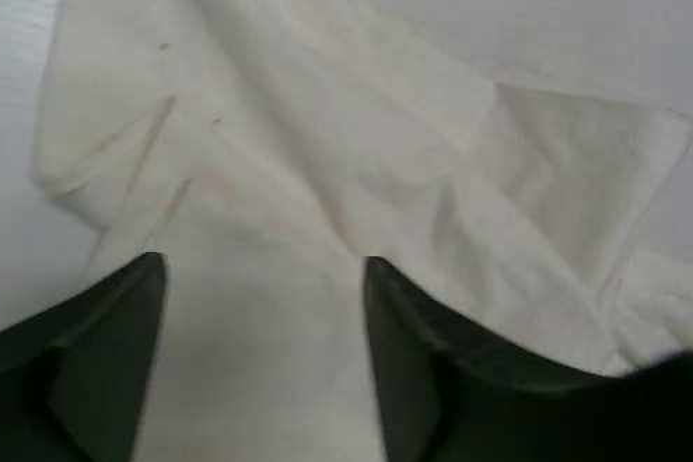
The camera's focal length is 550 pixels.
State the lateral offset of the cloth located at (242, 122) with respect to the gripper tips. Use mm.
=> 10 mm to the left
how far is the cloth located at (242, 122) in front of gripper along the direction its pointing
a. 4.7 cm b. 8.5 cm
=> b
